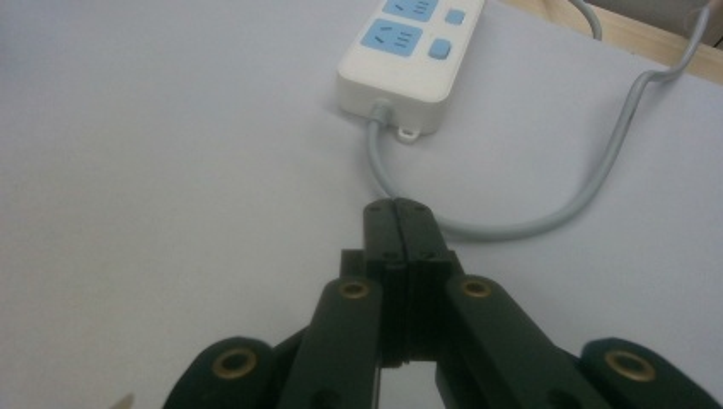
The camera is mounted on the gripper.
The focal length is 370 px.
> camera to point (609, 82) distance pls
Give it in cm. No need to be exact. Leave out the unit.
27
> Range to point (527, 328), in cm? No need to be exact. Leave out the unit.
6
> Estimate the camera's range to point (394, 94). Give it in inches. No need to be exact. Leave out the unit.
9
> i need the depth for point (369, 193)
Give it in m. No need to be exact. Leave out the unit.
0.21
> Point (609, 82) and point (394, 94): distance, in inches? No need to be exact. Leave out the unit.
7
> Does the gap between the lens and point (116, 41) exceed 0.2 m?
Yes
